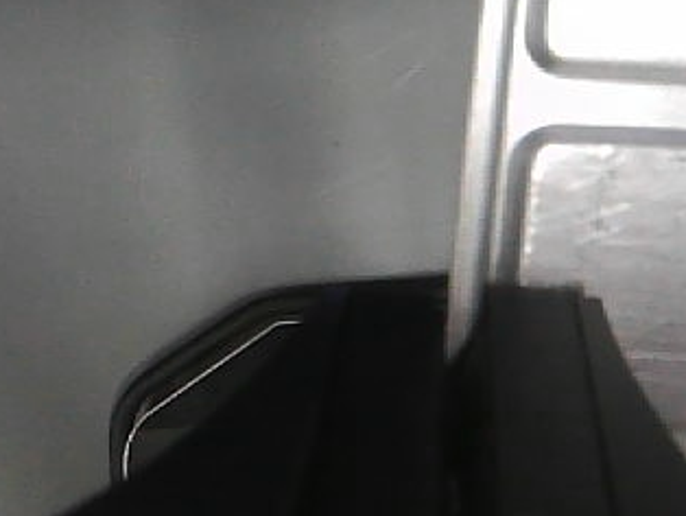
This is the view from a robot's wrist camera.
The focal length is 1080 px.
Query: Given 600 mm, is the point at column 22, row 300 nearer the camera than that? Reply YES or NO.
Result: NO
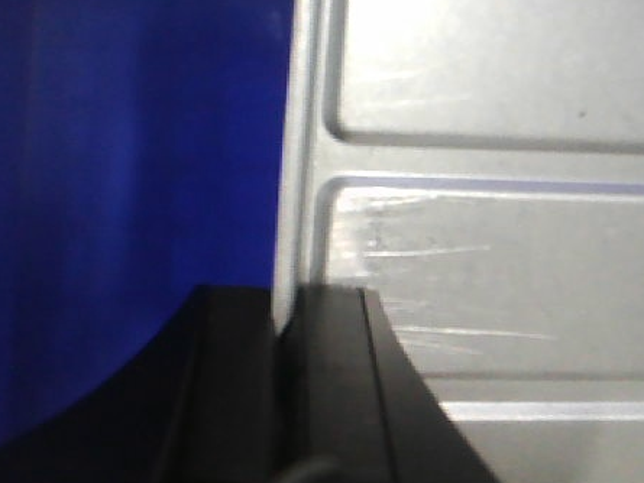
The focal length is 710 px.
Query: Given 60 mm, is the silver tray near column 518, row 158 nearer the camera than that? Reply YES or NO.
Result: NO
